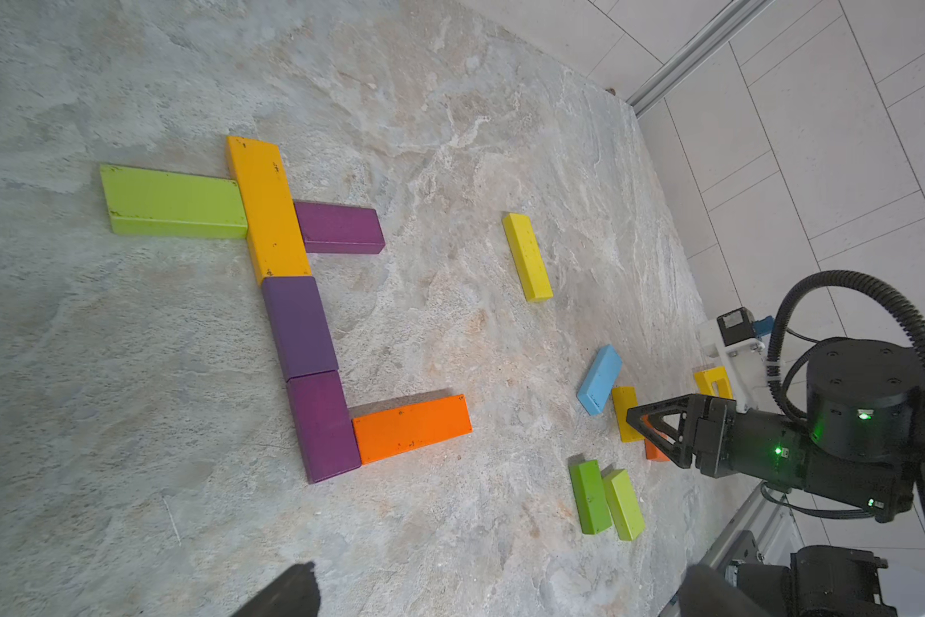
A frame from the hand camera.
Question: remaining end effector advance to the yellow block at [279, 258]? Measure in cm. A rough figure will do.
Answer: about 17cm

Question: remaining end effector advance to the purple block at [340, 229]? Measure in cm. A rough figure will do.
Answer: about 21cm

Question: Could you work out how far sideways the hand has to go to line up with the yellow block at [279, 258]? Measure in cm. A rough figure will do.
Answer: left 14cm

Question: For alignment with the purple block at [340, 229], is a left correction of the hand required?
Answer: yes

